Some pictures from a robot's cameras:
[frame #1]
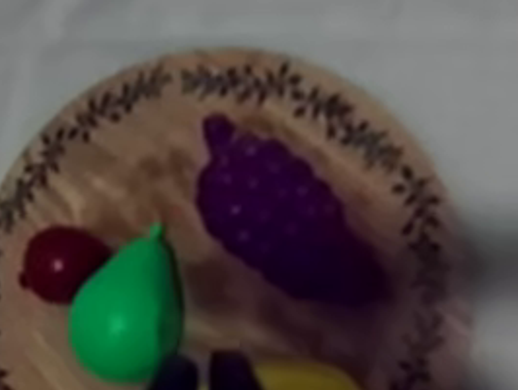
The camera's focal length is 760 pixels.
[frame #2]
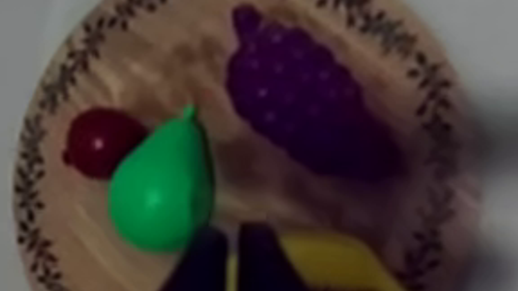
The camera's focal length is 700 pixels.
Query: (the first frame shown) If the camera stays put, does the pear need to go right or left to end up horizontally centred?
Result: Right
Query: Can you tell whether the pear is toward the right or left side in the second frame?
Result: Left
